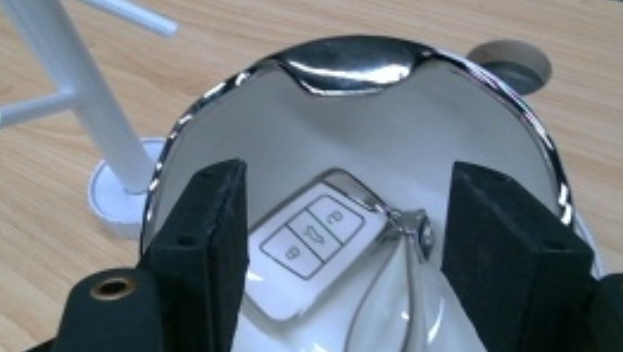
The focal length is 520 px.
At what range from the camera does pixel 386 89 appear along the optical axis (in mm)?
151

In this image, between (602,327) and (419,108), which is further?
(419,108)

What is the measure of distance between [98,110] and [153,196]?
0.081m

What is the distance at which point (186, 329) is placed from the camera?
76 millimetres

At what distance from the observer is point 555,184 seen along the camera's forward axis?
0.147 metres

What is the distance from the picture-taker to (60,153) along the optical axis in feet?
1.043

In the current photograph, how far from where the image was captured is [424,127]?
0.197 m

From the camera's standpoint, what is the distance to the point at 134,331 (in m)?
0.060

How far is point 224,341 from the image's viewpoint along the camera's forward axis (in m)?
0.081

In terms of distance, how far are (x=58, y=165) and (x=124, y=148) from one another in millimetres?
89

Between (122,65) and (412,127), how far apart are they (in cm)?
24.4

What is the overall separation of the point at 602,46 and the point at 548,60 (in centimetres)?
3.4

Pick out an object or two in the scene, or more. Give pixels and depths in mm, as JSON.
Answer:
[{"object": "shiny chrome bowl", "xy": [526, 139], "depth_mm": 154}, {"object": "white car key fob", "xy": [319, 241], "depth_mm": 203}, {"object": "white stand", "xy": [58, 44], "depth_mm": 200}]

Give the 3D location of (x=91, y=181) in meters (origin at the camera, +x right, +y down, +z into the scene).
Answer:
(-0.119, 0.003, 0.279)

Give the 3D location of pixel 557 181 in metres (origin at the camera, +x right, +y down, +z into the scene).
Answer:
(0.069, 0.002, 0.146)

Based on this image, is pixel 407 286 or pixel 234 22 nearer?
pixel 407 286

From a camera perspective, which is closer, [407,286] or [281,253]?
[407,286]

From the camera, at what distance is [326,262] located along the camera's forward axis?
201mm
